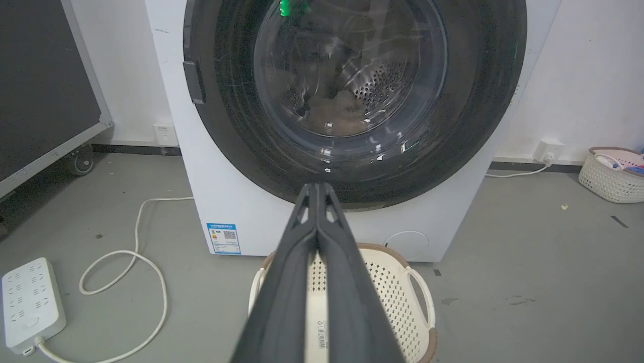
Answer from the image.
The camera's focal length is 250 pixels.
distance from camera to the spot at (152, 60) in centimeters? Roughly is fine. Return JSON.
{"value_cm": 86}

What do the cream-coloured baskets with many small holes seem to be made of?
They seem to be made of plastic.

What's the depth of the spot at (456, 300) in this frame in centimeters? Roughly is fine. Return JSON.
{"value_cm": 61}

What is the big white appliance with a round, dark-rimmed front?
A front-loading washing machine

Which object lies further away from the lens, the spot at (495, 289) or the spot at (157, 31)? Return JSON.
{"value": "spot at (495, 289)"}

how far away is the door at (232, 126) from the camera in this shot
Measure in centimeters. Roughly is fine. Return JSON.
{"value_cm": 40}

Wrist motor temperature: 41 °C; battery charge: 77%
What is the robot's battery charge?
77%

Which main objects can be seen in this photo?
Washing machine, two baskets, power strip, cables, gripper

